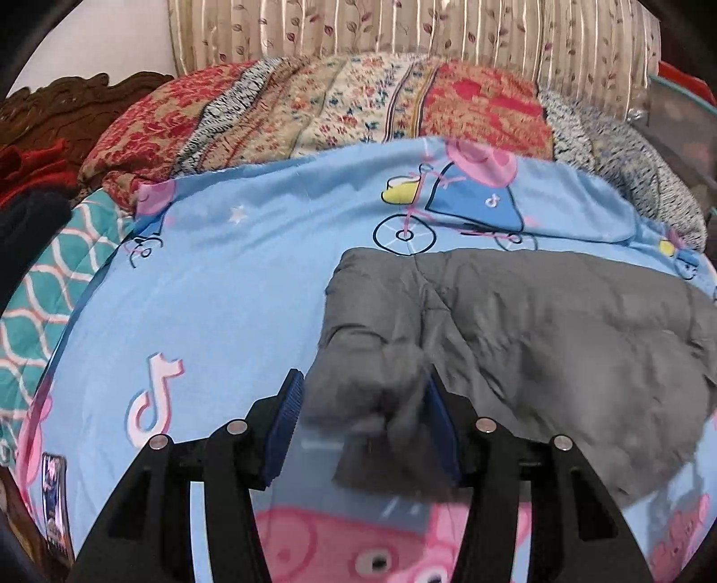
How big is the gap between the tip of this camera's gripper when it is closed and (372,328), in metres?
0.025

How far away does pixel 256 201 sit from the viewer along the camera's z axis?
1.218 feet

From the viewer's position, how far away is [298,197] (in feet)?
1.204

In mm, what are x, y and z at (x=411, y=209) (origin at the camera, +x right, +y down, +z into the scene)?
(68, -126, 343)

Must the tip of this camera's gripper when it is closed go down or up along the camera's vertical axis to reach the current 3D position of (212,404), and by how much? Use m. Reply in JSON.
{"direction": "down", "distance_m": 0.053}

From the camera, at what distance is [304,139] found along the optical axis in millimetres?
368

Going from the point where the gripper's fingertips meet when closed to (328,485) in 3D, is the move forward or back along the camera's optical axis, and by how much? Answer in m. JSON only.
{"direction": "forward", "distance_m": 0.031}

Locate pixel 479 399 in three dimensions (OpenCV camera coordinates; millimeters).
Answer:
(54, 43, 111)

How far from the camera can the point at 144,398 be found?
0.209 meters

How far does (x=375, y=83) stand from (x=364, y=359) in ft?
1.630

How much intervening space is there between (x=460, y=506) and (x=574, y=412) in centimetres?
11.7

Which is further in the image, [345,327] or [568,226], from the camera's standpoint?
[568,226]

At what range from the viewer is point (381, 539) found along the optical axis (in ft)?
0.446

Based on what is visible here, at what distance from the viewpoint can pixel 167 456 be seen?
0.057 m

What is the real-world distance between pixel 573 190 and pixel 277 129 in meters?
0.506

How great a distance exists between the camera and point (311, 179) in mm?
356

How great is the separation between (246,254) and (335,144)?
209mm

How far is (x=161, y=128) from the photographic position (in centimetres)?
37.5

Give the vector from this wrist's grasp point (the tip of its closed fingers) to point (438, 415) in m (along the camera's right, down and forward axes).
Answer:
(0.029, 0.005, -0.039)

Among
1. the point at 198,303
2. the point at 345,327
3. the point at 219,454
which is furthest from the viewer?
the point at 198,303

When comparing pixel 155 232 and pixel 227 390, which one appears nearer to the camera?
pixel 227 390

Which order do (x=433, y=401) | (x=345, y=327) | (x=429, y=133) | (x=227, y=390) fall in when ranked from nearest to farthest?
(x=433, y=401)
(x=345, y=327)
(x=227, y=390)
(x=429, y=133)

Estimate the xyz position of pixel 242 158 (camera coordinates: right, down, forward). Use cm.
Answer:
(-19.7, -24.6, 38.7)

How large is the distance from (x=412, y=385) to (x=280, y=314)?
0.188 metres

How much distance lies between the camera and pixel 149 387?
21.8cm

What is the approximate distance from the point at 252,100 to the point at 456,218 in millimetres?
506

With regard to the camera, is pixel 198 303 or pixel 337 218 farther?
pixel 337 218
